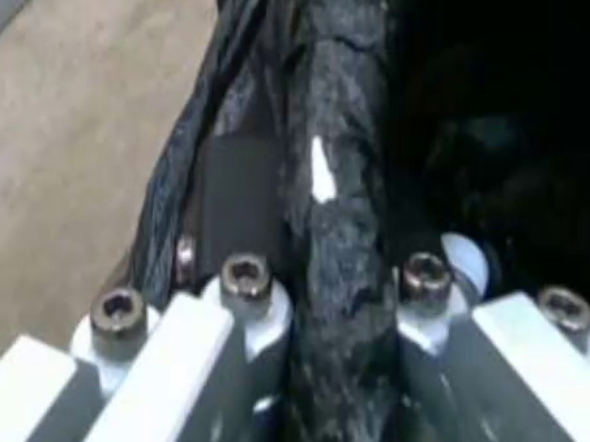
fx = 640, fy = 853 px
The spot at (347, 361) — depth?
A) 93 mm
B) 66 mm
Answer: A) 93 mm
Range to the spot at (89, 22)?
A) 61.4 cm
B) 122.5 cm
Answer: A) 61.4 cm
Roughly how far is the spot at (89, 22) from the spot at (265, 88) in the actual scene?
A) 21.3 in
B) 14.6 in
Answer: A) 21.3 in
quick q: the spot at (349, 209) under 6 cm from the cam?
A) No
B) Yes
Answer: A) No
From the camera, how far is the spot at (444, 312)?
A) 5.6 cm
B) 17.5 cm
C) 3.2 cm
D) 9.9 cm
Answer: D) 9.9 cm
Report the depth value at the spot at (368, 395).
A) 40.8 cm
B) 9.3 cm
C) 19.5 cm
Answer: B) 9.3 cm
